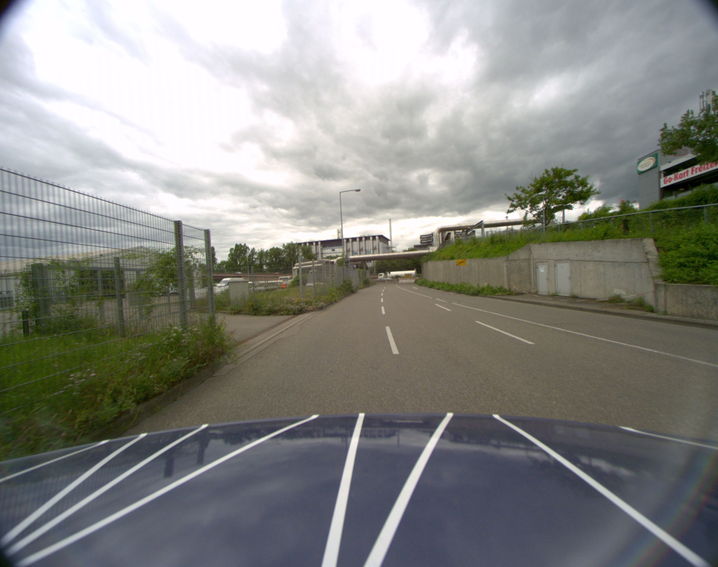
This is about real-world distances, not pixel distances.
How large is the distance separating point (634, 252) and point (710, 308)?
439 cm

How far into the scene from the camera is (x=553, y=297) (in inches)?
546

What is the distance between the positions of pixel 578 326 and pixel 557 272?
28.6 ft

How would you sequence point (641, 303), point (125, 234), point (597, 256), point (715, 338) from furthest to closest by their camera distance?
point (597, 256) → point (641, 303) → point (715, 338) → point (125, 234)

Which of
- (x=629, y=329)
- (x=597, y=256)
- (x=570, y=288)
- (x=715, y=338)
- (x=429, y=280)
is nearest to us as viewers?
(x=715, y=338)

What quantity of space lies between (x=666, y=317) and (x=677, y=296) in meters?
0.67

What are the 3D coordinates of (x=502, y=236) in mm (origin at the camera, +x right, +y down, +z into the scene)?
(12765, -4158, 23052)

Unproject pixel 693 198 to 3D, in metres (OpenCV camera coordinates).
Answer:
(15.71, -3.99, 12.06)

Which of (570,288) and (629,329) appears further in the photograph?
(570,288)

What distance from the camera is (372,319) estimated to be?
34.5ft

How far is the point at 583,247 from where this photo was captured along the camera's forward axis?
12.8 metres

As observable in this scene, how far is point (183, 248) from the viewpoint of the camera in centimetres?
486

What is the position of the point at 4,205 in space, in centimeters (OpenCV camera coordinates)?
(-331, -72, 248)

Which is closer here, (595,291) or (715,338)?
(715,338)

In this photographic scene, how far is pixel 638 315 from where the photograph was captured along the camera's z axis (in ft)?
27.2

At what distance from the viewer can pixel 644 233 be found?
10.7 metres

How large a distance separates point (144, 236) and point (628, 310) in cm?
1394

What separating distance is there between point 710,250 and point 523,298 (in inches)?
275

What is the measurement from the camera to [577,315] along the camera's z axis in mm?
9520

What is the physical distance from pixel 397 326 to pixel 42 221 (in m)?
7.53

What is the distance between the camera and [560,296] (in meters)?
14.0

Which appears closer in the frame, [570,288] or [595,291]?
[595,291]

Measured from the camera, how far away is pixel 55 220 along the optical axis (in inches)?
113
